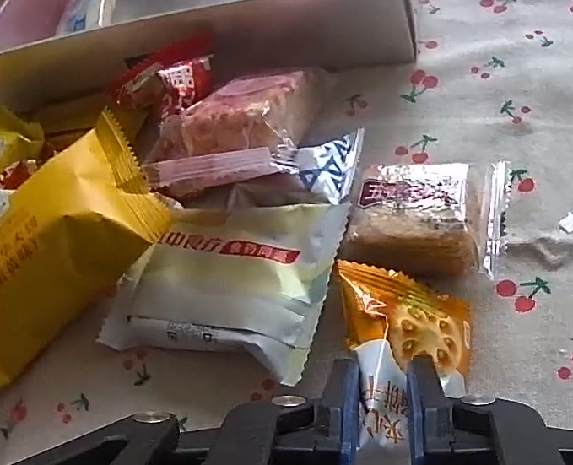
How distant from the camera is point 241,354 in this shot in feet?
0.716

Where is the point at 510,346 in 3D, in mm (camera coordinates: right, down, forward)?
(70, 37, 189)

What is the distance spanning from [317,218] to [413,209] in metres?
0.034

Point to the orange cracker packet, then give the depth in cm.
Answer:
(411, 322), 14.9 cm

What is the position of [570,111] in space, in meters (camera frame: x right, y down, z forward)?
(0.113, -0.049, 0.231)

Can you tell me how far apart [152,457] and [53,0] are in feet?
1.280

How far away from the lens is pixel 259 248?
8.70 inches

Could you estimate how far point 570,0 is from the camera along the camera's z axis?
0.268 m

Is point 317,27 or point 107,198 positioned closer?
point 107,198

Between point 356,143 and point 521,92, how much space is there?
0.074 m

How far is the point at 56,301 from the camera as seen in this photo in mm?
228

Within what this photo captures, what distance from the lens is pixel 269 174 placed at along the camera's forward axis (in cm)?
21.0

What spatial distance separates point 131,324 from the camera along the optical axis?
8.89 inches

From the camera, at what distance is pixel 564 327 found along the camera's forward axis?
0.186 meters

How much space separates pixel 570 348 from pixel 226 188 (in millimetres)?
134

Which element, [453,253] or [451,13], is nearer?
[453,253]

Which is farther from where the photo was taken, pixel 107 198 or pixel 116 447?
pixel 107 198

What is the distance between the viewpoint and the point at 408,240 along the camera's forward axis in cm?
19.9
